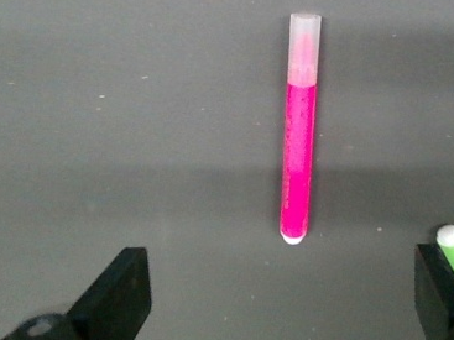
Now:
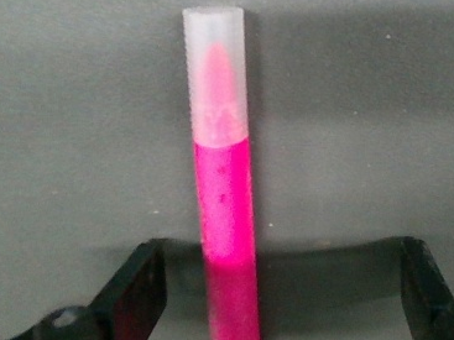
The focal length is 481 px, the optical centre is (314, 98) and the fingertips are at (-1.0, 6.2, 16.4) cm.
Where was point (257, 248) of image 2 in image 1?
[313, 160]
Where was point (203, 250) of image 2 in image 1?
[285, 150]
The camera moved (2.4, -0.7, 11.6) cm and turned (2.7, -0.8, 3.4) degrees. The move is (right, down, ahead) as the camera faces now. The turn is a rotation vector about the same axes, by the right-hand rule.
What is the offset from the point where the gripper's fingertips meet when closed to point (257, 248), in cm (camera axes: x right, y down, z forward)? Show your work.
In image 1: (313, 160)
Lens distortion: small
Corrected for the turn = (313, 160) rotated by (-2.7, 0.8, -3.4) degrees = (324, 183)
Shift in x = 324 - 257 = 67 px
Pixels from centre = 324 - 314 = 10 px
Depth = (focal length · move right - pixels from centre · move ahead) / shift = (481 · 2.4 - 10 · 11.6) / 67 = (1154.4 - 116) / 67 = 1038.4 / 67 = 15.5 cm
Right of the camera = (x - centre x) · depth / focal length = (257 - 314) · 15.5 / 481 = -1.8 cm
Down from the camera = (y - centre y) · depth / focal length = (248 - 98) · 15.5 / 481 = 4.8 cm
Offset = (right, down, depth) - fingertips = (-1.8, 4.8, 15.5) - (-1.0, 6.2, 16.4) = (-0.8, -1.4, -0.9) cm
Would closing now pinch that exact spot? maybe
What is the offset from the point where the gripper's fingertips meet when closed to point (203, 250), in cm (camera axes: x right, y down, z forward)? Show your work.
In image 1: (285, 150)
Lens distortion: small
Corrected for the turn = (285, 150) rotated by (-2.7, 0.8, -3.4) degrees = (295, 174)
Shift in x = 295 - 203 = 92 px
Pixels from centre = 295 - 314 = -19 px
Depth = (focal length · move right - pixels from centre · move ahead) / shift = (481 · 2.4 - (-19) · 11.6) / 92 = (1154.4 - (-220.4)) / 92 = 1374.8 / 92 = 14.9 cm
Right of the camera = (x - centre x) · depth / focal length = (203 - 314) · 14.9 / 481 = -3.4 cm
Down from the camera = (y - centre y) · depth / focal length = (250 - 98) · 14.9 / 481 = 4.7 cm
Offset = (right, down, depth) - fingertips = (-3.4, 4.7, 14.9) - (-1.0, 6.2, 16.4) = (-2.4, -1.5, -1.5) cm
Would closing now pinch that exact spot? maybe
